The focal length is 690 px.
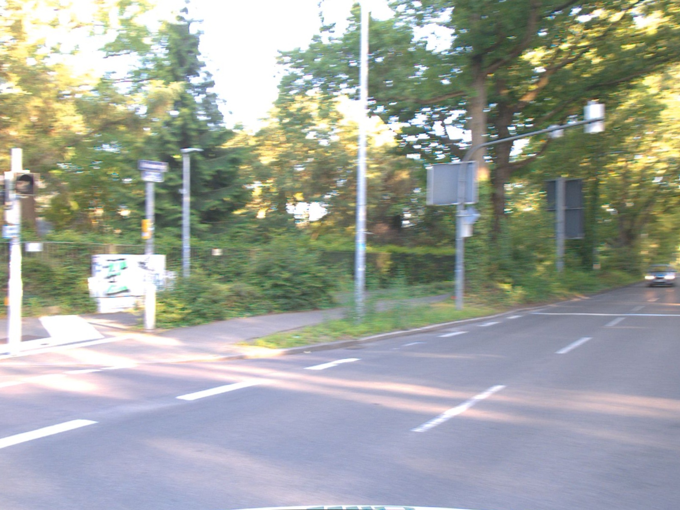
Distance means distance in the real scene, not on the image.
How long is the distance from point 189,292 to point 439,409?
951 centimetres

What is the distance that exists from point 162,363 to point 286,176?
99.9 feet

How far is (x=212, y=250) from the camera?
76.4 ft

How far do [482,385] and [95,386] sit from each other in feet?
16.9

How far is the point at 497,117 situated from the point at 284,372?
20.8 m

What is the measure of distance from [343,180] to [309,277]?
27.1m

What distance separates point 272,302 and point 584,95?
1504 cm

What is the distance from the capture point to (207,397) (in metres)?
8.30

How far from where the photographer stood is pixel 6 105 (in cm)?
1986

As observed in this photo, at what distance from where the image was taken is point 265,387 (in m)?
9.03

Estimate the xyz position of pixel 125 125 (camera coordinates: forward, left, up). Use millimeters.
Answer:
(21290, 6696, 3862)

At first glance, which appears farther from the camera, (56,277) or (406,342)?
(56,277)

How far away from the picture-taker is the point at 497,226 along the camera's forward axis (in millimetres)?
28137

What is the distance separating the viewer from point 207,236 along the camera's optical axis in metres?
24.7

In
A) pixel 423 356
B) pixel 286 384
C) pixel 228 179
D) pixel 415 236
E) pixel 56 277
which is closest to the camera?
pixel 286 384

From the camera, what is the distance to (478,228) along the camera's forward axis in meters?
24.2

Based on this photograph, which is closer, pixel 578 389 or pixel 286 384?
pixel 578 389

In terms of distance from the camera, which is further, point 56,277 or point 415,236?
point 415,236

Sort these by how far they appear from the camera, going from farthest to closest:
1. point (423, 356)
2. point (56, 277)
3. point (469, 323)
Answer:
point (469, 323), point (56, 277), point (423, 356)

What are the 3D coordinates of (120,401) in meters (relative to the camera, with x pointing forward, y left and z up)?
(7.93, 2.55, -1.62)

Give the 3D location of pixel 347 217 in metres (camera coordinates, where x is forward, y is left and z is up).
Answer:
(51.13, -0.51, 2.65)

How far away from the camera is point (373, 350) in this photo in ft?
44.1

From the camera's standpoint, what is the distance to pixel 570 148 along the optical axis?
4119cm
